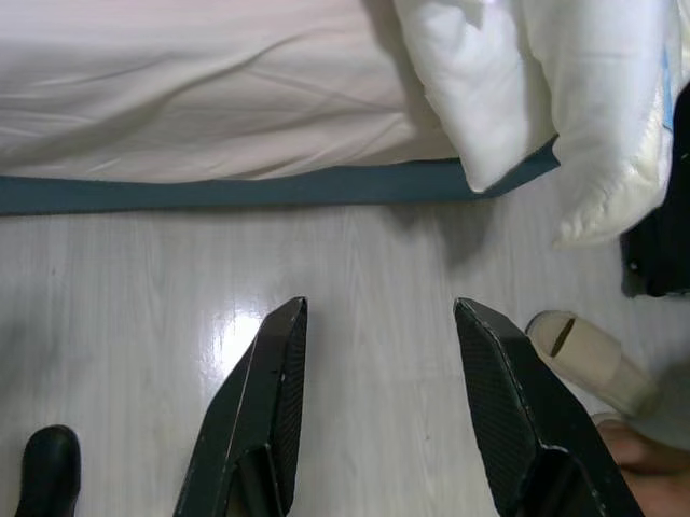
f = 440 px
Is the spot at pixel 396,125 set back farther from the camera than the spot at pixel 33,472? True or false?
Answer: false
How much distance separates the camera from the spot at pixel 563,66, in mm?
Answer: 326
The spot at pixel 444,349 vs the spot at pixel 500,37: is the first one farther from the camera? True or false?
Answer: true
Length of the straight line joining the spot at pixel 444,349 and the spot at pixel 57,36, in mm?
Answer: 675
